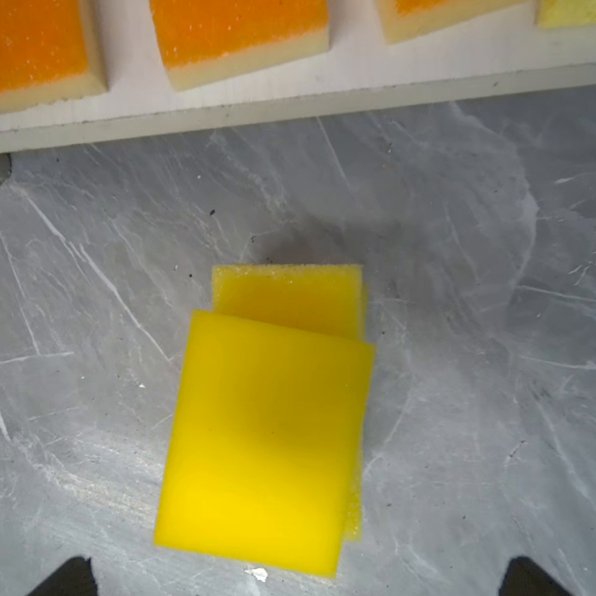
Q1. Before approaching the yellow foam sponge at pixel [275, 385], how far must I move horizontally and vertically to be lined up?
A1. Shift it 13 mm to the left and 7 mm up.

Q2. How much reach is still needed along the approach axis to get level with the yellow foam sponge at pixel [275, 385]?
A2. About 73 mm.

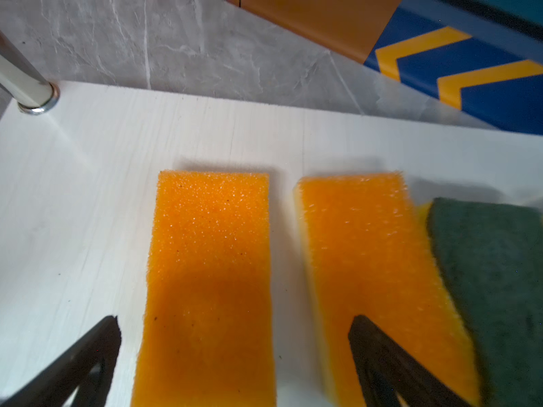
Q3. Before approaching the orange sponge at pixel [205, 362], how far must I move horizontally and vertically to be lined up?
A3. Shift it 17 mm to the left and 30 mm down.

